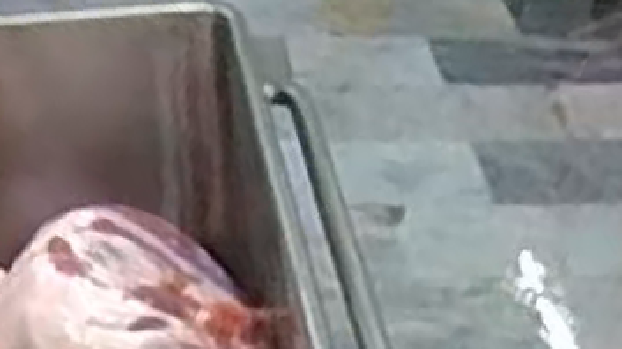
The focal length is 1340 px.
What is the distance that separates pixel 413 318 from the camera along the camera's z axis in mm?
1899

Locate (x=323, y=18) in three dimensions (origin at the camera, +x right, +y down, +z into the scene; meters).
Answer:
(0.021, -0.289, 2.539)

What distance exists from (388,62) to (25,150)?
1093 millimetres

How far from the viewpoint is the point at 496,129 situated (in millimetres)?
2390

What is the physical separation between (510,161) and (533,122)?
19.3 cm

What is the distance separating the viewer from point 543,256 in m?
2.08

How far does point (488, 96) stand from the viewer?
2.40m

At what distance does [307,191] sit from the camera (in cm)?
109.7

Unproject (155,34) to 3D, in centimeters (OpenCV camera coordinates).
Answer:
(-15.1, -13.7, 131.6)

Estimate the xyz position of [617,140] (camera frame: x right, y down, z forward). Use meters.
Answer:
(0.483, -0.052, 2.216)

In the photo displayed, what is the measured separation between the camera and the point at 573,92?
2.36 meters

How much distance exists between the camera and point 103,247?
113.1 centimetres

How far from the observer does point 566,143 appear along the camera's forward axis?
2.23 m

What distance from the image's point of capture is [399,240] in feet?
6.66
